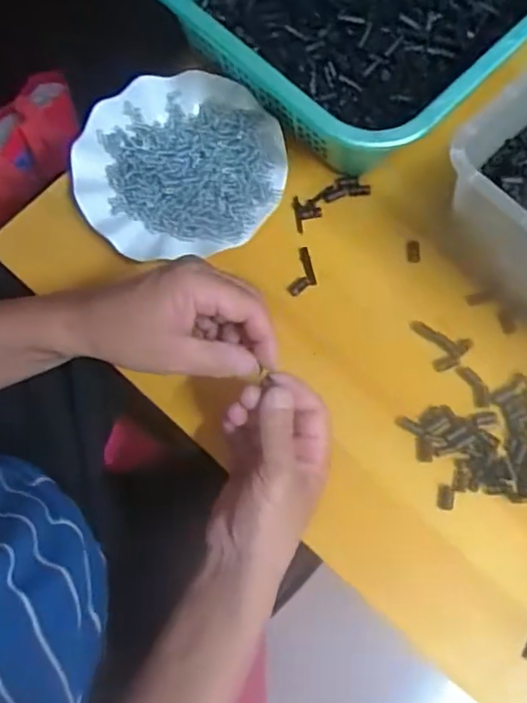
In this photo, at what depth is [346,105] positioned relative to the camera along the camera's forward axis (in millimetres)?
540

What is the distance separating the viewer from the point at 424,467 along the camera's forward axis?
501 millimetres

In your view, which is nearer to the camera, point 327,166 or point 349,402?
point 349,402

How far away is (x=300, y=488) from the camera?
419 mm

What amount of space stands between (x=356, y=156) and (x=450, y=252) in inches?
4.67

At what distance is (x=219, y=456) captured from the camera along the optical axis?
0.509m

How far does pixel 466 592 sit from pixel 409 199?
1.066ft

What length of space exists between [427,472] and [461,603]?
9.9cm

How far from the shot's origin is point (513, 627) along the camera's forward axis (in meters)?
0.473

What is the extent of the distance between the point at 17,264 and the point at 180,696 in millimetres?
371

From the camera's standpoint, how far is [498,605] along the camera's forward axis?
0.477 metres

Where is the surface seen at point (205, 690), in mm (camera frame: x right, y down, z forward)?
(-36, 208, 389)

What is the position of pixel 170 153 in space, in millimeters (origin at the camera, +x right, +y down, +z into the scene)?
(-82, -175, 558)

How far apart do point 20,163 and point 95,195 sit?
1.470ft

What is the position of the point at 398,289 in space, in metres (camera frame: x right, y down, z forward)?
(0.115, -0.053, 0.541)

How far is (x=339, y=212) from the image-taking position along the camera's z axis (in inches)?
22.19

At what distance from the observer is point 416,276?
0.546 m

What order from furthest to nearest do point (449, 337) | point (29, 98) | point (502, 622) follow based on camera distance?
point (29, 98) → point (449, 337) → point (502, 622)

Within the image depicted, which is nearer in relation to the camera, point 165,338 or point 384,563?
point 165,338

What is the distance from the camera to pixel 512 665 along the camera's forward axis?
0.467m

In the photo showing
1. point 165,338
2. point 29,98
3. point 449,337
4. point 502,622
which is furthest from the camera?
point 29,98

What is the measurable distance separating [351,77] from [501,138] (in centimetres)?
14.2

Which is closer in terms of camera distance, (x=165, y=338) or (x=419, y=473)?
(x=165, y=338)
